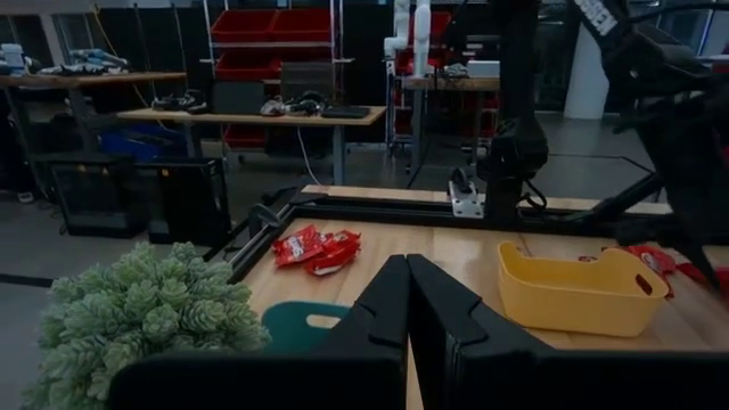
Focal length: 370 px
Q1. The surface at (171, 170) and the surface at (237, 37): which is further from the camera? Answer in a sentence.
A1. Between the surface at (237, 37) and the surface at (171, 170), the one that lies farther from the camera is the surface at (237, 37).

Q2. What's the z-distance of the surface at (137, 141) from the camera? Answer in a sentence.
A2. Measured from the camera, the surface at (137, 141) is 2.82 m away.

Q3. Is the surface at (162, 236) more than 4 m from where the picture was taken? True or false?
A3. false

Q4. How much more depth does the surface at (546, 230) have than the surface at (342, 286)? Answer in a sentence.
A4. The range offset of the surface at (546, 230) beyond the surface at (342, 286) is 0.14 m.

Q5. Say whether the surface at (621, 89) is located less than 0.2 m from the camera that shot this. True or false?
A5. false

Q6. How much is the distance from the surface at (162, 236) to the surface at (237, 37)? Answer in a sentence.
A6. The real-world distance between the surface at (162, 236) and the surface at (237, 37) is approximately 2.09 m.

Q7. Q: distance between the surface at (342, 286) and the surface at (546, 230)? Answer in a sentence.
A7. distance from the surface at (342, 286) to the surface at (546, 230) is roughly 0.36 m

